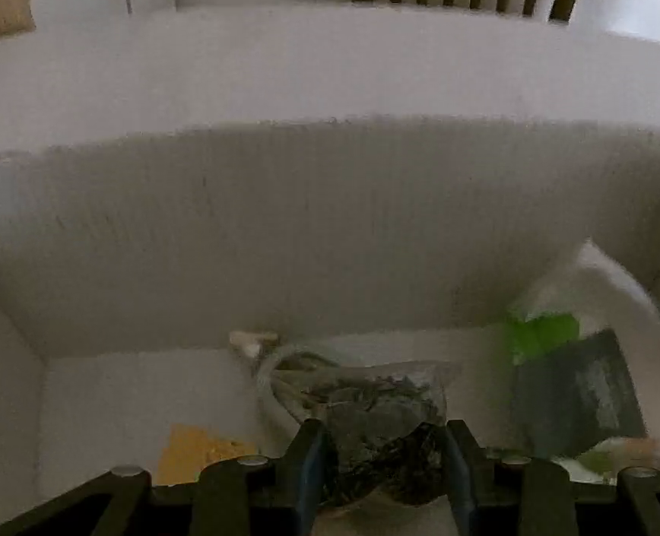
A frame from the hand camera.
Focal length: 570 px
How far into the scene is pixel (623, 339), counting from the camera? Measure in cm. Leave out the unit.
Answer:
17.5
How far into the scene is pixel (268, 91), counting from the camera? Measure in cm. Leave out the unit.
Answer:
33.6
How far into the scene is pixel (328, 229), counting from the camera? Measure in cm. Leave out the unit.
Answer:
18.4
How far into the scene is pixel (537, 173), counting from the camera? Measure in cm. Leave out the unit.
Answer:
17.0
